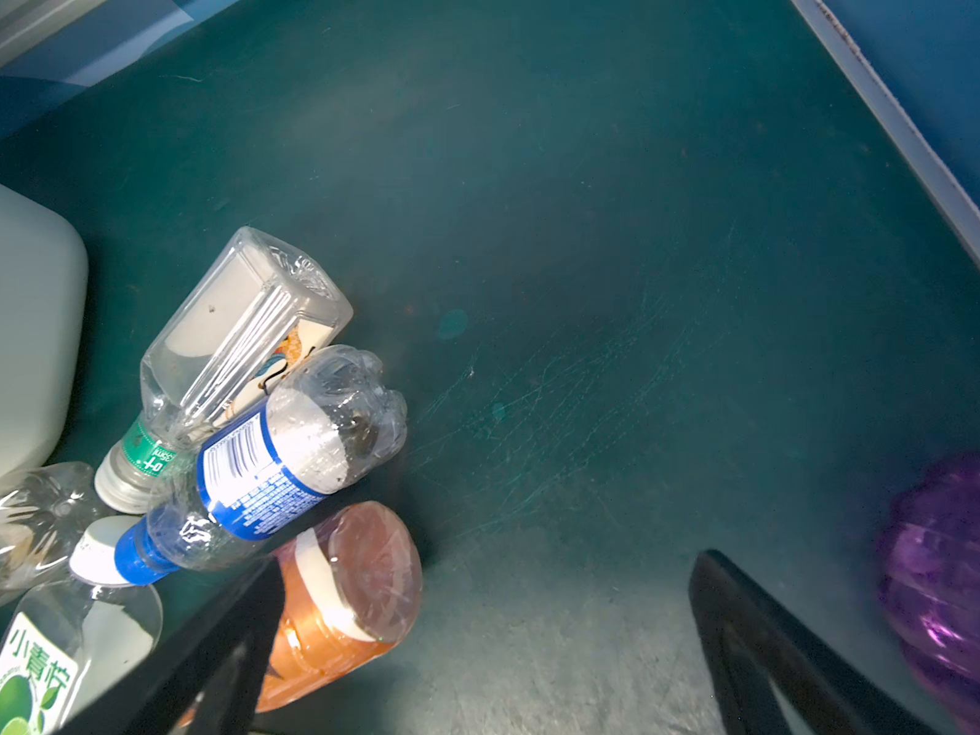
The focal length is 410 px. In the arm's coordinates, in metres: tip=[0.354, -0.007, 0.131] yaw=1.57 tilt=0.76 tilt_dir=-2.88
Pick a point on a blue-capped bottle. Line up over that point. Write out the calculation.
Blue-capped bottle: pixel (326, 429)
Going straight down, the gripper lands at: (531, 511)
Error right in the picture: about -0.081 m
Error up in the picture: about 0.036 m
Picture right, in the arm's axes = (cos(yaw), sin(yaw)) = (cos(1.57), sin(1.57)) = (0.001, 1.000)
Picture up, in the arm's axes = (-sin(yaw), cos(yaw)) = (-1.000, 0.001)
Move = error right * picture right + error up * picture up = -0.081 * (0.001, 1.000) + 0.036 * (-1.000, 0.001) = (-0.036, -0.081) m
Target = tip + move = (0.354, -0.007) + (-0.036, -0.081) = (0.318, -0.088) m
Distance to move = sqrt((-0.036)^2 + (-0.081)^2) = 0.089 m
Lined up to begin with (within 0.02 m)? 0.089 >= 0.02, so no
